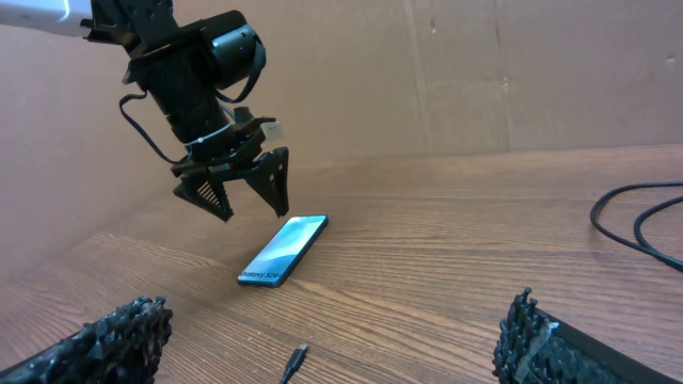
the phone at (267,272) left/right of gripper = Left.
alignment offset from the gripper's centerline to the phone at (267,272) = Left by 9.7 cm, down by 21.8 cm.
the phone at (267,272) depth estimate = 45.8 cm.
